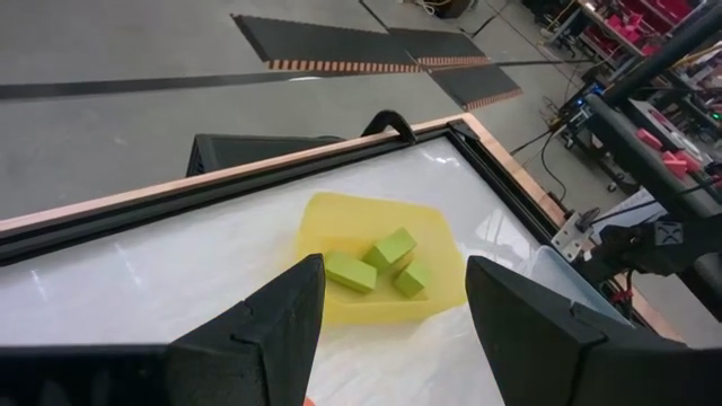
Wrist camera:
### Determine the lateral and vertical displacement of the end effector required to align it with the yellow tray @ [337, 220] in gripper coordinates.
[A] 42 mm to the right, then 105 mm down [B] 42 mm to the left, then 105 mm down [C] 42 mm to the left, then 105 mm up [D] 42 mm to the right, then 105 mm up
B

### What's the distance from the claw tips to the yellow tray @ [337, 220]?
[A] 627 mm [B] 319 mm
B

